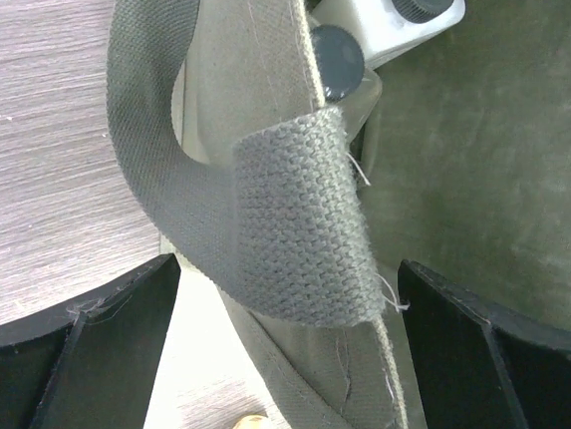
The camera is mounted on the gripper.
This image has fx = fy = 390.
Operator: Is pixel (x=425, y=395) further away from the camera than the tabletop seen at (x=54, y=129)? Write 1 for yes and 0 for no.
Robot: 0
Operator: Would you say pixel (x=52, y=4) sits under 10 cm away from the camera? Write 1 for yes and 0 for no.
Robot: 0
Operator: Tell me the distance between the camera and pixel (x=441, y=373). Answer in centimetres.
Robot: It's about 10.5 cm away.
